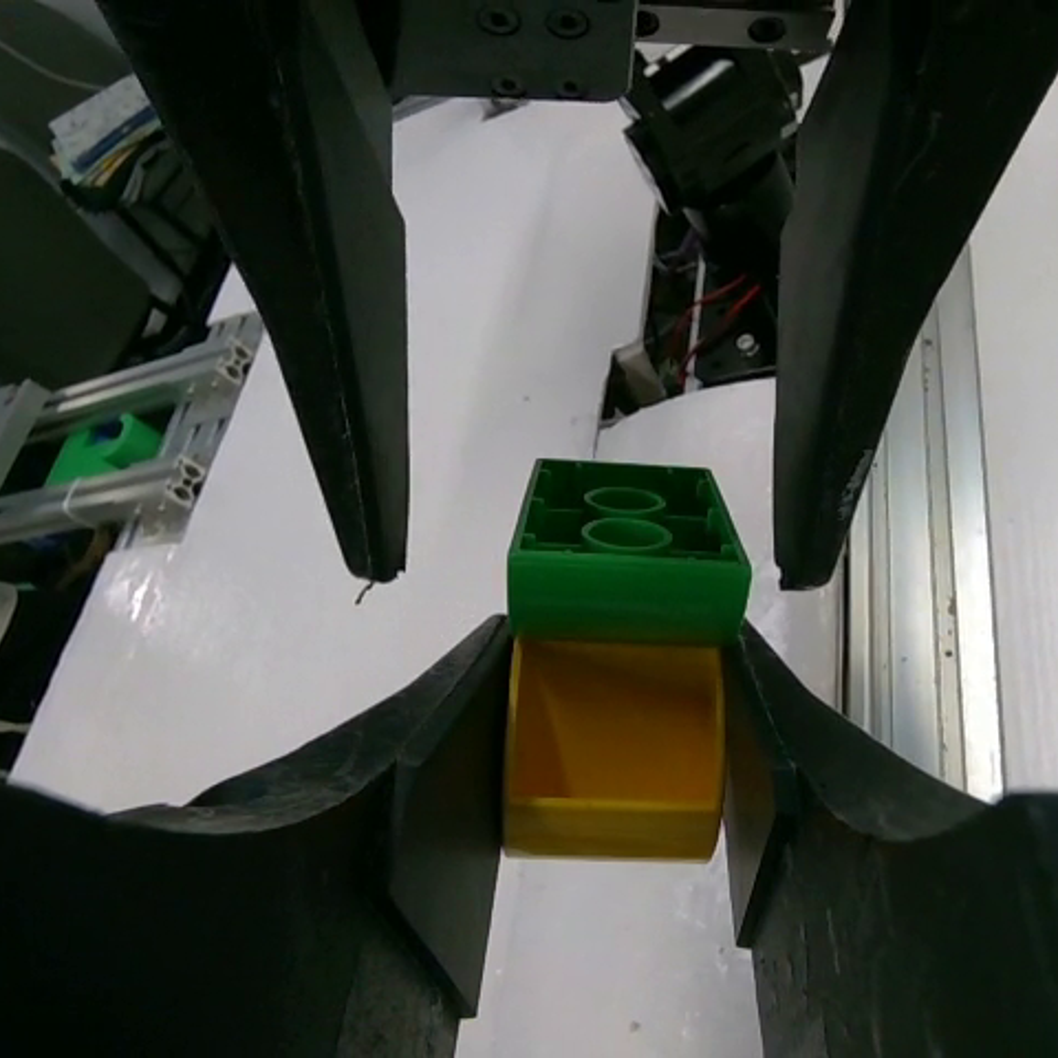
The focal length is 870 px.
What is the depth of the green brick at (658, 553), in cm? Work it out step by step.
True size ~ 3.2 cm
Edges: (512, 548), (746, 557)
Apparent size = sqrt((746 - 512)**2 + (557 - 548)**2) = 234 px
Distance from the camera = focal length * true size / apparent size = 870 * 3.2 / 234 = 11.9 cm
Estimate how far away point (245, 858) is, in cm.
4.8
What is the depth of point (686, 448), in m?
0.47
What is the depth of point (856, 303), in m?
0.10
